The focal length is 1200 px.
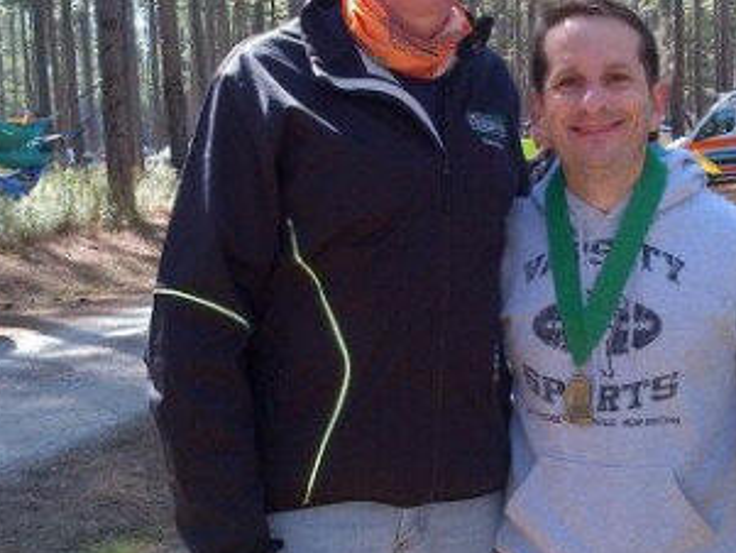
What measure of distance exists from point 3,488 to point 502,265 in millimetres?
4779

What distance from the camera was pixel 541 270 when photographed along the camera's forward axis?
211 centimetres

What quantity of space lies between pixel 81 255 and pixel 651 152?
1580 cm

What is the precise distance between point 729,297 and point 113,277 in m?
15.1

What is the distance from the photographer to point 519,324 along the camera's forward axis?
2111 millimetres

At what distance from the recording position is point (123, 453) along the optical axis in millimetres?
6861

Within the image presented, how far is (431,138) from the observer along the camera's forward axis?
2.02 metres

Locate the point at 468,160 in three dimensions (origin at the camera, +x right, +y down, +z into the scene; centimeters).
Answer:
(17, -20, 206)

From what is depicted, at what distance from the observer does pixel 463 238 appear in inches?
80.2

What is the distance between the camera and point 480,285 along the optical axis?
2.07 metres

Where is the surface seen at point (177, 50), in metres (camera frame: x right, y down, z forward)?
(-3.57, -4.27, 23.08)

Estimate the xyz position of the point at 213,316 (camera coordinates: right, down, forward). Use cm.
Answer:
(-24, 6, 193)

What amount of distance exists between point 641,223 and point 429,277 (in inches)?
15.4

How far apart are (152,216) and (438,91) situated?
1940 cm

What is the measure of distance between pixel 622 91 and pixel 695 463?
664 mm

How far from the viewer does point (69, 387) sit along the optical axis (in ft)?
29.4

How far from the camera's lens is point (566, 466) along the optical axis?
206cm

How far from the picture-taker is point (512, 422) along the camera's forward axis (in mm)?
2190
